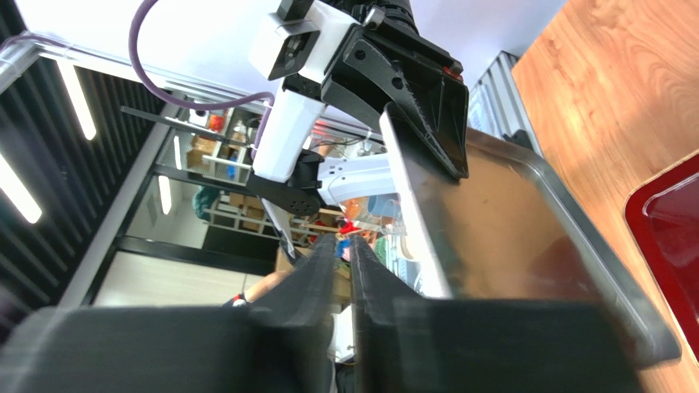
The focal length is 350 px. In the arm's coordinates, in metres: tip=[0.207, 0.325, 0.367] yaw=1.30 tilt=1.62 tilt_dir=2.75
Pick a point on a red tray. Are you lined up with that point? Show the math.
Red tray: pixel (663, 202)
Spot straight below the gripper: right of the image
Offset right in the image: about -0.011 m
Offset up in the image: about 0.158 m
Image right, in the arm's axes = (cos(yaw), sin(yaw)) = (cos(1.30), sin(1.30)) = (0.267, 0.964)
Image up, in the arm's axes = (-sin(yaw), cos(yaw)) = (-0.964, 0.267)
Move = offset right * image right + offset up * image up = -0.011 * (0.267, 0.964) + 0.158 * (-0.964, 0.267) = (-0.155, 0.032) m
Goal = tip + move = (0.207, 0.325) + (-0.155, 0.032) = (0.052, 0.357) m
Length of the move = sqrt((-0.155)^2 + 0.032^2) = 0.158 m
Lined up (within 0.02 m)? 0.158 >= 0.02, so no
